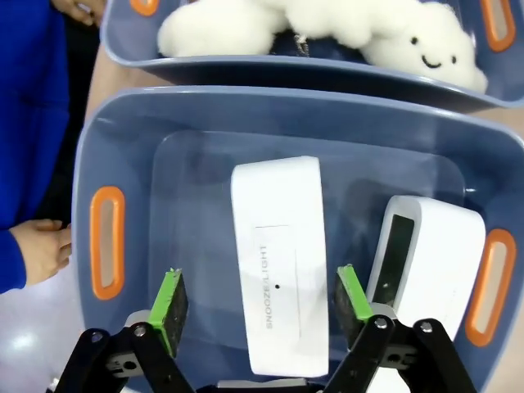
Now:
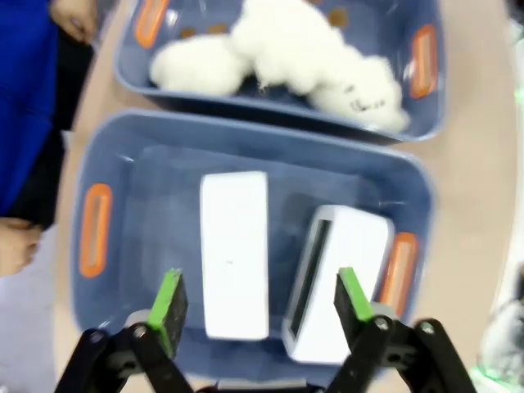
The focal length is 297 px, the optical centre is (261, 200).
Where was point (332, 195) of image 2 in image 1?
[404, 181]
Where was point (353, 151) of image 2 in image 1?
[436, 120]
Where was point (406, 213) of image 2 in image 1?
[499, 203]
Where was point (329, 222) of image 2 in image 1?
[408, 220]
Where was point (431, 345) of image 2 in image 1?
on the gripper
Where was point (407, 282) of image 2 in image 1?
[502, 294]
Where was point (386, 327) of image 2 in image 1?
on the gripper
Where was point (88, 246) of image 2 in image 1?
[99, 263]
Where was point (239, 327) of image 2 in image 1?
[290, 363]
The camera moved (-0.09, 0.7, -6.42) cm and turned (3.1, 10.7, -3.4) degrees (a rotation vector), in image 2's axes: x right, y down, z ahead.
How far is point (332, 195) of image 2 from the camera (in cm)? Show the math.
Same point in image 1: (404, 181)
Lens distortion: too large to triangulate
Depth ≈ 29.5 cm
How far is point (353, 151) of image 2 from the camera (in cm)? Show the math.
Same point in image 1: (436, 120)
Lens distortion: too large to triangulate
Depth ≈ 21.9 cm
